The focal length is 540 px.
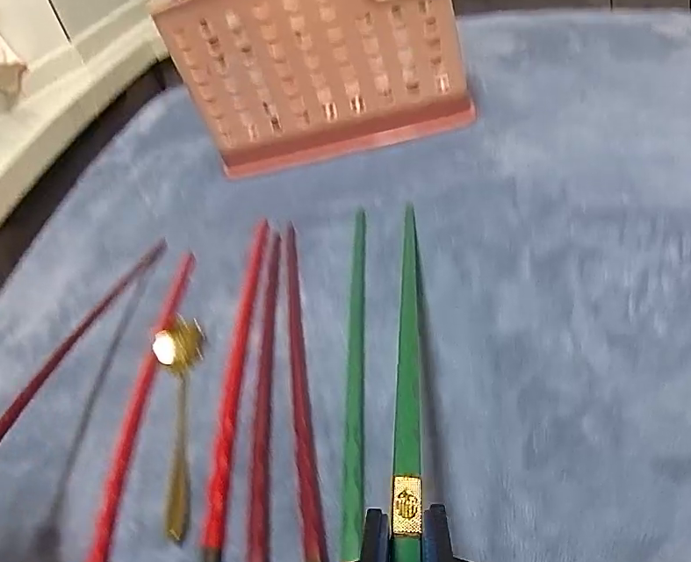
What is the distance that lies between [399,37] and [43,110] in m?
0.58

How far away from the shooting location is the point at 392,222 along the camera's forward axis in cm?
29.8

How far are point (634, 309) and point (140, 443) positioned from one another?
0.24 metres

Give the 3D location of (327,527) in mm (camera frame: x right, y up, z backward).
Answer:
(-8, -89, -184)

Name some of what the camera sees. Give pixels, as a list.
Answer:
- green chopstick (407, 364)

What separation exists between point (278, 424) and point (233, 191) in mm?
208

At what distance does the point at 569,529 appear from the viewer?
0.15 meters

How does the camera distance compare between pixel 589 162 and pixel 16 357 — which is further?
pixel 16 357

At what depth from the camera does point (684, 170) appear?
10.47 inches

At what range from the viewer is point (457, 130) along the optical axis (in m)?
0.35

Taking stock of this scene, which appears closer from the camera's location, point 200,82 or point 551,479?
point 551,479

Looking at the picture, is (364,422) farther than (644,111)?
No

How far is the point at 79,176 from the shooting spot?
0.63 m

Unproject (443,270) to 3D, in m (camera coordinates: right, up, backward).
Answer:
(0.047, 0.006, -0.260)

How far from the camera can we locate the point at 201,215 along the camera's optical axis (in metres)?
0.37

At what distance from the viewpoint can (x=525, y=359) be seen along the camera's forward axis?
0.687ft

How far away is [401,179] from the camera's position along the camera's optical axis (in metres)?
0.33

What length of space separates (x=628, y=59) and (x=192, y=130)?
0.39m
